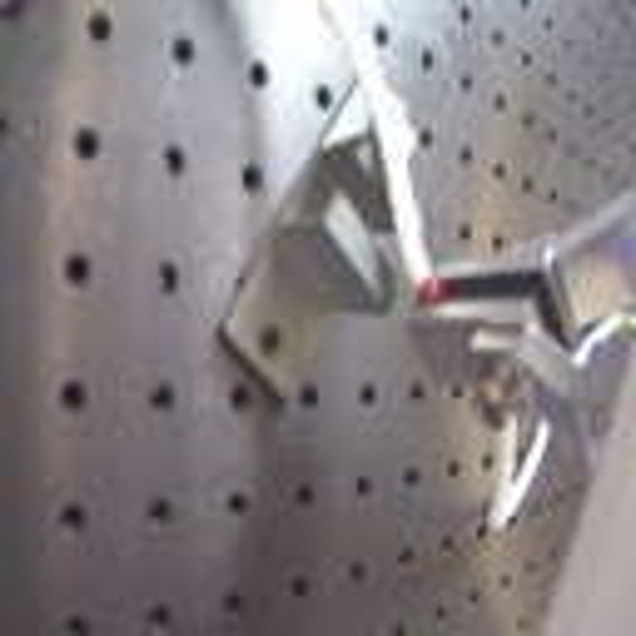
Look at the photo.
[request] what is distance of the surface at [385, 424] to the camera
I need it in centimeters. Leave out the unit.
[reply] 18.4
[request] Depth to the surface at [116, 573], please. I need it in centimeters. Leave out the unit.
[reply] 12.8
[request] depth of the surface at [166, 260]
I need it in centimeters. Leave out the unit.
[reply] 13.5
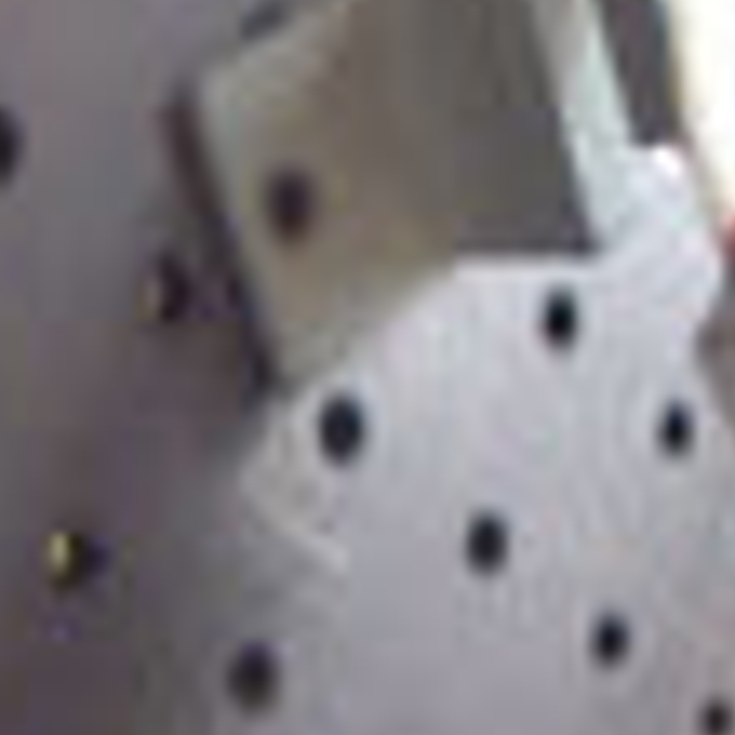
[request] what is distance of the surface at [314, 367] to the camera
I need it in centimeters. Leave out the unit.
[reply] 15.9
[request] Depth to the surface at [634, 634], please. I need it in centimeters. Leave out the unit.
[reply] 19.1
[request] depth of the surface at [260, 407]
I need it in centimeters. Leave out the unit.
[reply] 16.0
